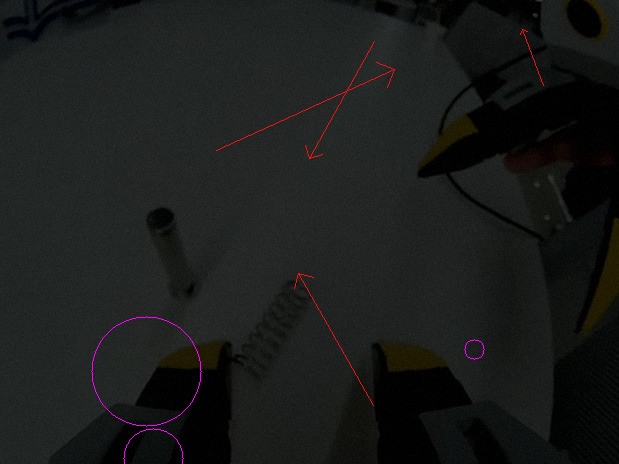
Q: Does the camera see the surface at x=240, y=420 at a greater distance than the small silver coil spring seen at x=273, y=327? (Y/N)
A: N
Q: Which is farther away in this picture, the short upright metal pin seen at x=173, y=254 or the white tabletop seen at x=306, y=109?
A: The white tabletop.
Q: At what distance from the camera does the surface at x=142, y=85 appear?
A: Estimated at 10.2 inches.
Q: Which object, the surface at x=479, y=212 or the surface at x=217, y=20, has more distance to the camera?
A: The surface at x=217, y=20 is farther.
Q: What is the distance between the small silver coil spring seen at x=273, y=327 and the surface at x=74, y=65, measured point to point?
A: Roughly 20.0 inches in a straight line.
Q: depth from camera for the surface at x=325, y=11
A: 30.2 inches, roughly.
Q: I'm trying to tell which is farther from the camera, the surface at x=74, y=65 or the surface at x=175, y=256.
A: The surface at x=74, y=65 is farther.
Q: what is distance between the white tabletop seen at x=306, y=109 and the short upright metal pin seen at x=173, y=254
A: My estimate is 8.6 inches.
